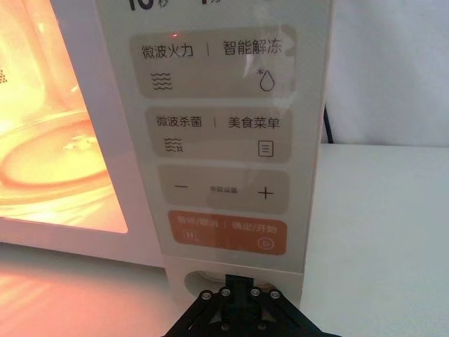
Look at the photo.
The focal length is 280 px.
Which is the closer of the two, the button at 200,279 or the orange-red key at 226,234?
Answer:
the orange-red key
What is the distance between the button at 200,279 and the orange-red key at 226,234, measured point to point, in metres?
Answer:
roughly 0.048 metres
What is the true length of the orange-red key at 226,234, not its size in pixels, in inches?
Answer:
roughly 2.3 inches
